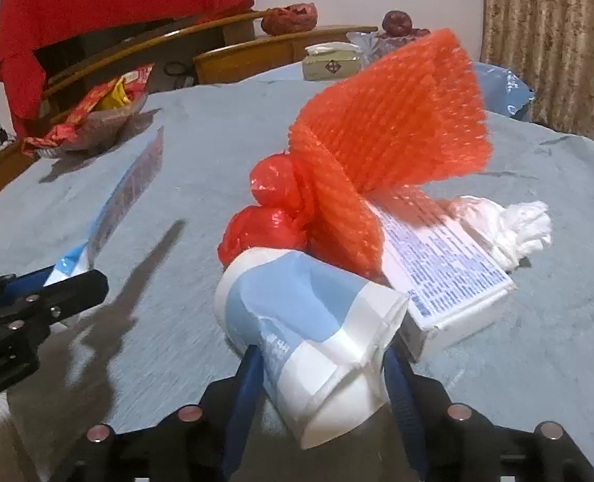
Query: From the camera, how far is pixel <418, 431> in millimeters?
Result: 69 mm
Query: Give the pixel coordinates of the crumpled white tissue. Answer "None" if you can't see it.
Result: <518, 224>
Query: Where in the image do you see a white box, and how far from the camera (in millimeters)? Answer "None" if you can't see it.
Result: <449, 279>, 138 mm
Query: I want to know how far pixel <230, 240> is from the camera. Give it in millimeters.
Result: 187 mm
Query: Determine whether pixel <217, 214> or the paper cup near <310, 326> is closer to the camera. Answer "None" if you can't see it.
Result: The paper cup near <310, 326>
